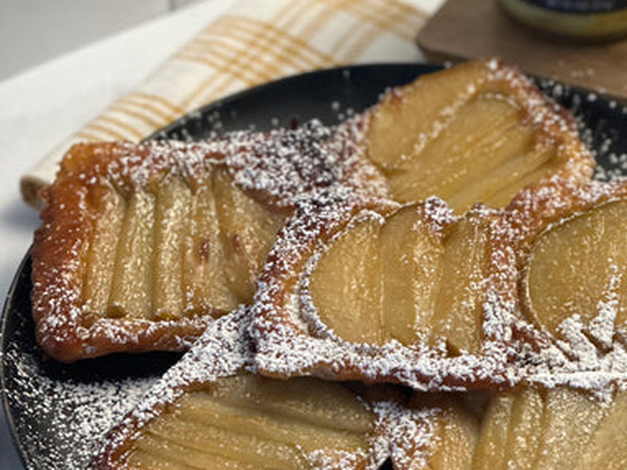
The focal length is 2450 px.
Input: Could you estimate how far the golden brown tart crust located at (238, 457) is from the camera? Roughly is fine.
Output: 77 centimeters
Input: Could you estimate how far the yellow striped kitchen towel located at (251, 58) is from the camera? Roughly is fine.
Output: 99 centimeters
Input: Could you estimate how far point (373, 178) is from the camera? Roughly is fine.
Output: 87 centimeters
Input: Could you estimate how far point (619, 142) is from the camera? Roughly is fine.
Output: 90 centimeters
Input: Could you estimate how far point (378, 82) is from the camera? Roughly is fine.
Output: 93 centimeters
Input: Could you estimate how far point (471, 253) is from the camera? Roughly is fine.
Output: 81 centimeters
